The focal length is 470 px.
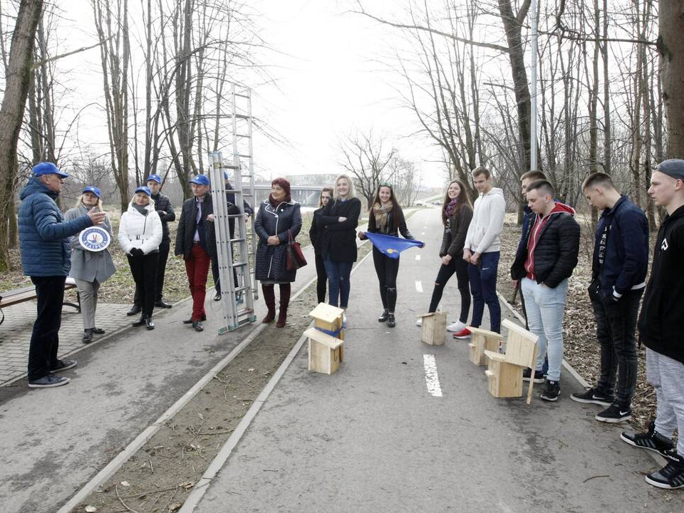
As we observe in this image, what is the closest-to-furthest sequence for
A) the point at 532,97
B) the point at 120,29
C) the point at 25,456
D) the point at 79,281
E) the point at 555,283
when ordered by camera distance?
the point at 25,456 < the point at 555,283 < the point at 79,281 < the point at 532,97 < the point at 120,29

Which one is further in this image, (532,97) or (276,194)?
(532,97)

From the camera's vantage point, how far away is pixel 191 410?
458 centimetres

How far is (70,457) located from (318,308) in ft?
10.3

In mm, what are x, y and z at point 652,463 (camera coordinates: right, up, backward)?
(2377, -1585, -3566)

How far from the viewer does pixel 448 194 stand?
22.7 feet

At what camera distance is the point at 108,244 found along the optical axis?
6747 mm

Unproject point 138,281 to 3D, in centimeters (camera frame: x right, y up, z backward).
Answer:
(-334, -42, -779)

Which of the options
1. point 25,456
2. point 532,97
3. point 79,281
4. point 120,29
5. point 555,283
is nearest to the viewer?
point 25,456

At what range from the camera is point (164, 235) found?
868cm

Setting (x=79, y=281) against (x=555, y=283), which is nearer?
(x=555, y=283)

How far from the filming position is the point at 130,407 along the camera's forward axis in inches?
182

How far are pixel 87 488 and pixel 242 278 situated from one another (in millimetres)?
4524

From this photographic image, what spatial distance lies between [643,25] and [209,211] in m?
13.4

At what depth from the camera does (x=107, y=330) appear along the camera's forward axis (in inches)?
290

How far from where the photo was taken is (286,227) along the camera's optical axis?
708 cm

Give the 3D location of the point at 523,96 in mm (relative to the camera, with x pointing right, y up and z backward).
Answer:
(5518, 4866, -14234)

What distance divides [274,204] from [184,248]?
163cm

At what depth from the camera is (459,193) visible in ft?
22.3

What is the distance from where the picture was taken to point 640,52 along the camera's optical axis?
12.0 m

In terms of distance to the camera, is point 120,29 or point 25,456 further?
point 120,29

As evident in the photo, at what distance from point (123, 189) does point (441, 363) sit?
52.8ft

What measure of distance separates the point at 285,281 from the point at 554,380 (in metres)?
3.88
